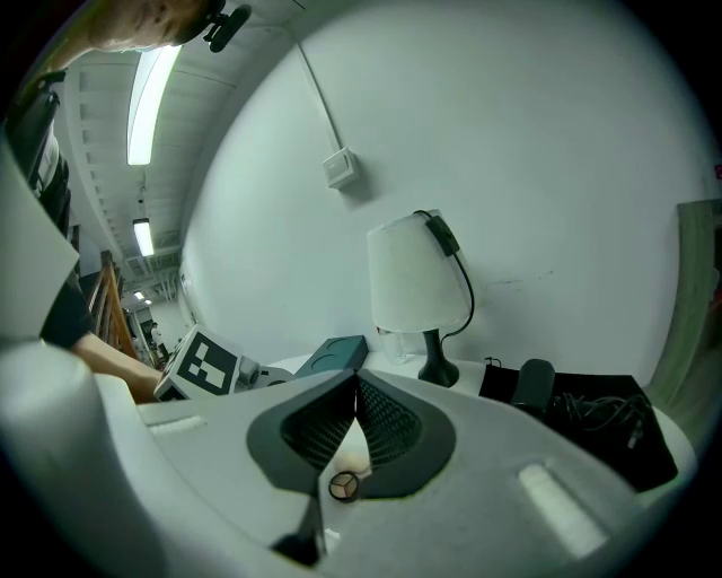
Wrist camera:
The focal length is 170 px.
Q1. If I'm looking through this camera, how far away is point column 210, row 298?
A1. 153.5 cm.

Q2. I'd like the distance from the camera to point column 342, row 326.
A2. 61.6 cm.

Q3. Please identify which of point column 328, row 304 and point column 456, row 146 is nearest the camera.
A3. Point column 456, row 146.

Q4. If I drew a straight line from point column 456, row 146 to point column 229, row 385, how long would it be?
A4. 57.8 cm.

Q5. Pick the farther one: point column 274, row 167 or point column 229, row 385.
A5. Point column 274, row 167.

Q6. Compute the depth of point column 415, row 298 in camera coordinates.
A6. 24.3 cm.

